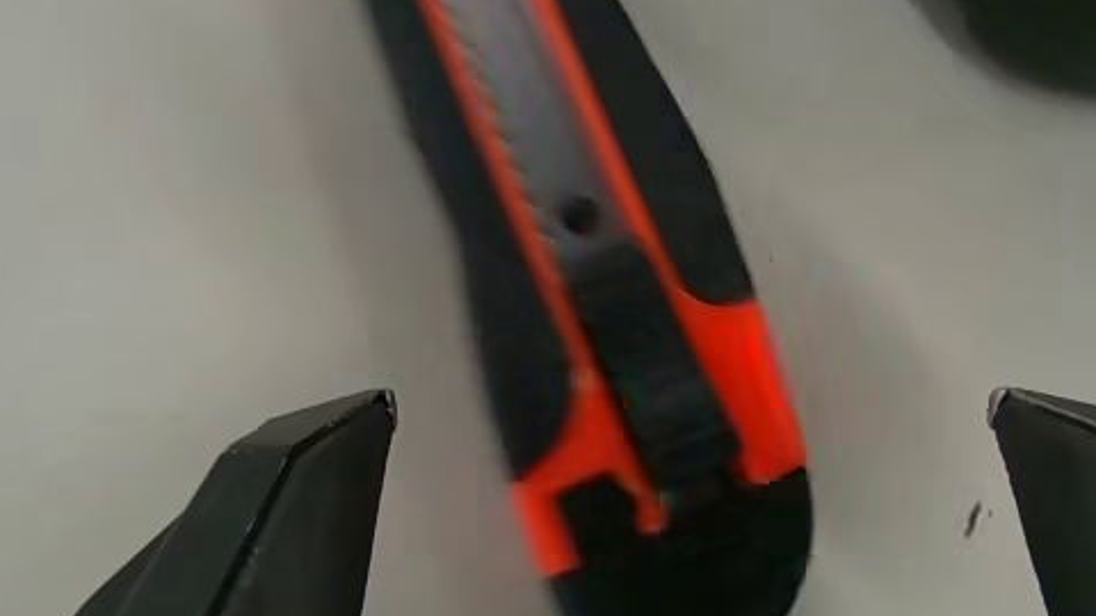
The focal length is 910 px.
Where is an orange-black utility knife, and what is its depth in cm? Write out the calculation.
Pixel: (640, 404)
Endpoints: (465, 269), (718, 190)
Size in the image = √((718 - 465)² + (269 - 190)²) = 265 px
Physical size ≈ 3.8 cm
Depth = focal length · physical size / size in the image = 910 · 3.8 / 265 = 13.0 cm
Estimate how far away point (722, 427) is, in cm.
12.0
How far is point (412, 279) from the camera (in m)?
0.133
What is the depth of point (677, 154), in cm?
12.9
